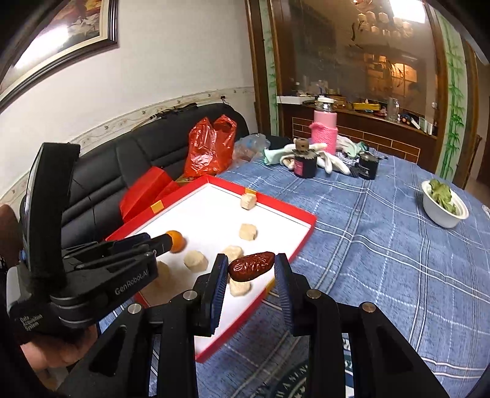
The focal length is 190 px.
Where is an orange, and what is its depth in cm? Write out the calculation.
Location: (178, 240)
Endpoints: (174, 230), (179, 252)
Apparent size = √((179 - 174)² + (252 - 230)²) = 23 px
Real size ≈ 3.3 cm
Distance from the camera = focal length · real size / apparent size = 190 · 3.3 / 23 = 27.3 cm
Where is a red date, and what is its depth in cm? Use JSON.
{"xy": [252, 265], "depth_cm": 11.6}
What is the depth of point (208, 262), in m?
0.25
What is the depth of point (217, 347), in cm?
15.7
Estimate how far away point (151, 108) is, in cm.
108.0
